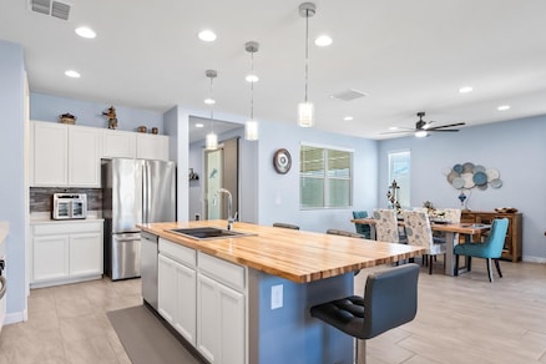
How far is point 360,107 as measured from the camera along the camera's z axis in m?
5.37

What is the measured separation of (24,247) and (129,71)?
2.11m

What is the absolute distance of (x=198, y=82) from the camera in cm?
418

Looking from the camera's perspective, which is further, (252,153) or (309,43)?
(252,153)

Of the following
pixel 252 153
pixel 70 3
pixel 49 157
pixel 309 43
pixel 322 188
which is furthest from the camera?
pixel 322 188

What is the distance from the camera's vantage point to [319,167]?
7.38 meters

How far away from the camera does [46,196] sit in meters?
4.62

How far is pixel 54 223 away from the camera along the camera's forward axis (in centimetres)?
422

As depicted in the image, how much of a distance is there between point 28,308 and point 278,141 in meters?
4.56

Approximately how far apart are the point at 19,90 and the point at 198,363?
2.95 m

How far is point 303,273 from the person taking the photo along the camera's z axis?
4.85 feet

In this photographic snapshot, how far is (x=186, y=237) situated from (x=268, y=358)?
1186 millimetres

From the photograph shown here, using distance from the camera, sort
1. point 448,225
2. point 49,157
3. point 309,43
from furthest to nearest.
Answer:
point 448,225, point 49,157, point 309,43

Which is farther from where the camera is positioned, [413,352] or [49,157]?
[49,157]

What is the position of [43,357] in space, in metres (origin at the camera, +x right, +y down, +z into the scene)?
(-1.73, 1.32, 2.45)

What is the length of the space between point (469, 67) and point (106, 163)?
4.76m

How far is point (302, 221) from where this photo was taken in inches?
270

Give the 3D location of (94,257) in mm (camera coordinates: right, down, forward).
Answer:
(-2446, 1040, 4513)

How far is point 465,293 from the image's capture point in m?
4.07

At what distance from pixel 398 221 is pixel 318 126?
96.3 inches

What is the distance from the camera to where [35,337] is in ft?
9.10

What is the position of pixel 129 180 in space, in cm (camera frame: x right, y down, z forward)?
(-202, -2, 467)

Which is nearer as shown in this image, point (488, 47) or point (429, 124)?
point (488, 47)
